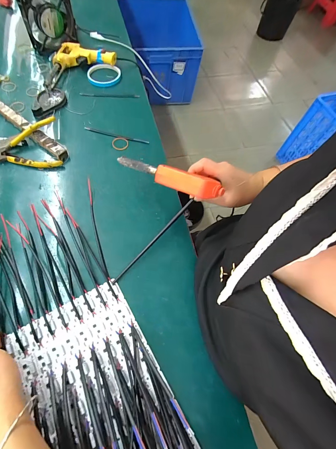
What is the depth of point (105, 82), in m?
0.57
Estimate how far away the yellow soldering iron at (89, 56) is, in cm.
56.1
